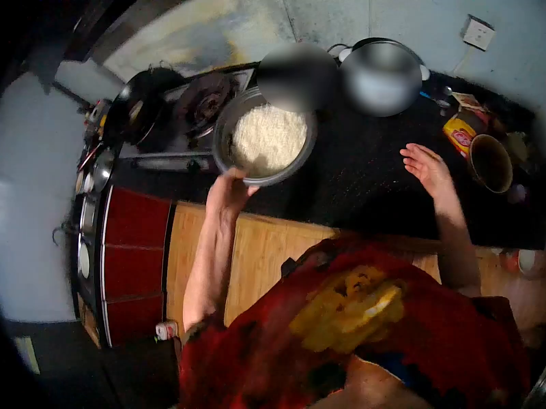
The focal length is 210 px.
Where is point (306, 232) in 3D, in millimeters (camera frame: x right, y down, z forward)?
(210, 175, 1298)

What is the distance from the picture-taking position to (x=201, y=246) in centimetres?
32.3

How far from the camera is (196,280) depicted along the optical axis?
31.4 cm

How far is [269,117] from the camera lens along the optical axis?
41.5cm

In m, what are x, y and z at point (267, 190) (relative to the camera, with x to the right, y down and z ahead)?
(-0.016, -0.037, 0.578)

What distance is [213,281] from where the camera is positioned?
32.0 cm

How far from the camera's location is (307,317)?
0.19m

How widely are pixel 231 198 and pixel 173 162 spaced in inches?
16.87

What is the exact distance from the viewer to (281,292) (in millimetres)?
247

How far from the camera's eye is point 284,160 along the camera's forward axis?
1.326 ft

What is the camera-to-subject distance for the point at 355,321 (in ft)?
0.58

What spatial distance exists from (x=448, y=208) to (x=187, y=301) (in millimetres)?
499

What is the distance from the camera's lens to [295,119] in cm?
40.6

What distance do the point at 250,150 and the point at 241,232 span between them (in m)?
1.06

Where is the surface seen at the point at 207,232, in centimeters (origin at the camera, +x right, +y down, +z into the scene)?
(-10.7, 4.5, 32.6)
